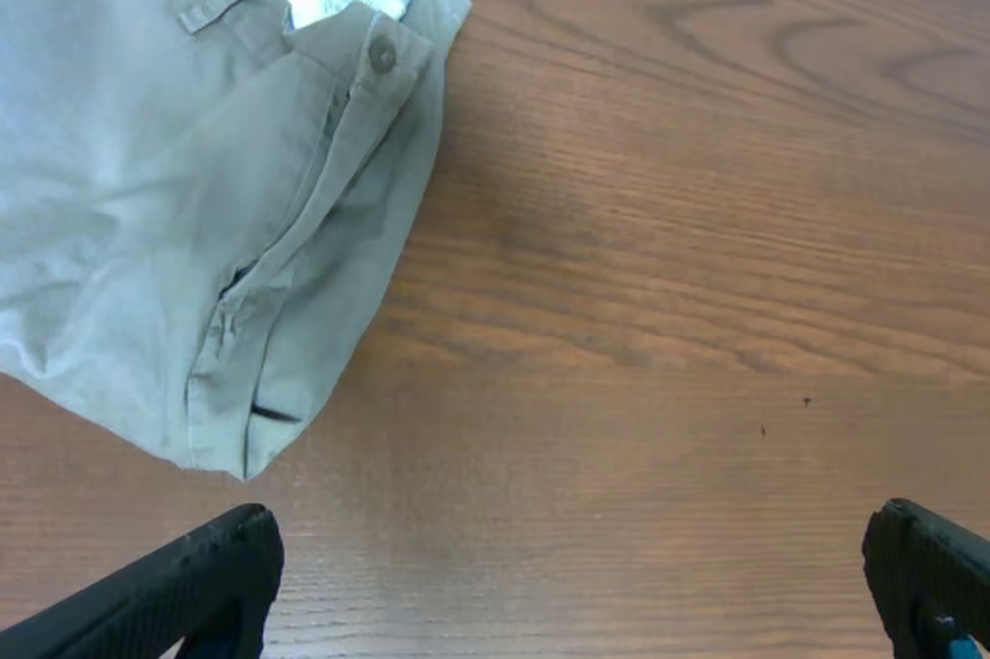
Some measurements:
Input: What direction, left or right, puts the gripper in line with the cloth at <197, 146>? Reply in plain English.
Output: From what I can see, left.
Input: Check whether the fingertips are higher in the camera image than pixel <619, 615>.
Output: Yes.
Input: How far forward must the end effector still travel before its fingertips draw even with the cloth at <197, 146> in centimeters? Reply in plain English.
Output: Estimated 21.7 cm.
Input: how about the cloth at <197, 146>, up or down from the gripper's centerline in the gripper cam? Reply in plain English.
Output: Head up to aim at the cloth at <197, 146>.
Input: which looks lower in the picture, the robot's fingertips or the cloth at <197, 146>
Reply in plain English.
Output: The robot's fingertips are lower in the picture.
